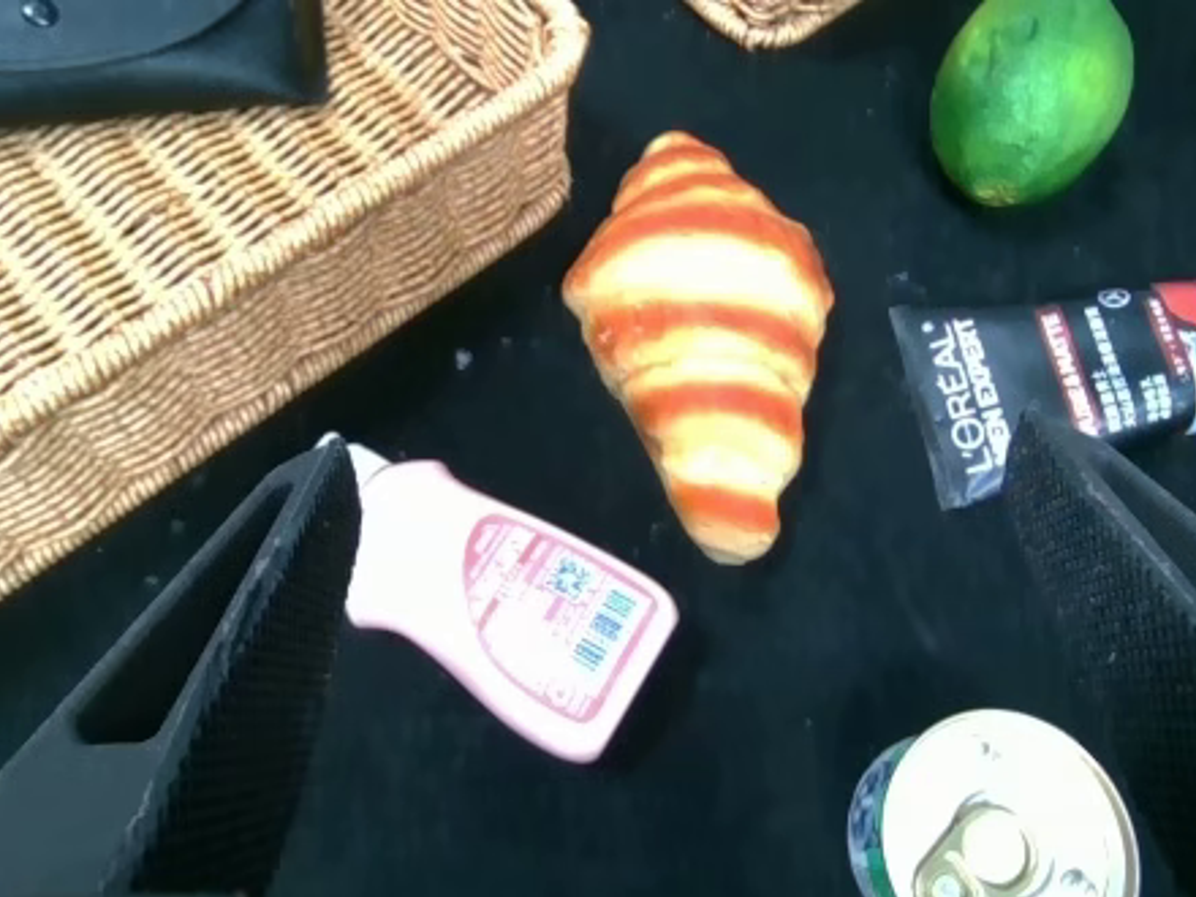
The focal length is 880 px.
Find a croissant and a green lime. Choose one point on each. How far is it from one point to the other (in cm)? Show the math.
Croissant: at (697, 294), depth ≈ 25.9 cm
Green lime: at (1036, 80), depth ≈ 29.0 cm
Offset in the image plane ≈ 14.0 cm
Depth offset = 29.0 − 25.9 = 3.1 cm
Distance = √(offset in the image plane² + depth offset²) = √(14.0² + 3.1²) = 14.3 cm
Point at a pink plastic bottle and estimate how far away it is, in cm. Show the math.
Position in the image: (539, 621)
Edges: (440, 661), (524, 515)
Size in the image = √((524 − 440)² + (661 − 515)²) = 168 px
Actual size ≈ 4.5 cm
Depth = focal length × actual size / size in the image = 880 × 4.5 / 168 = 23.6 cm
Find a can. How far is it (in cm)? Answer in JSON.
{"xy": [988, 824], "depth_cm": 22.1}
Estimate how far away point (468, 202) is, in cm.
27.5
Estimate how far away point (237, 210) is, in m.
0.298
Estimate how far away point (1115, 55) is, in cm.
29.4
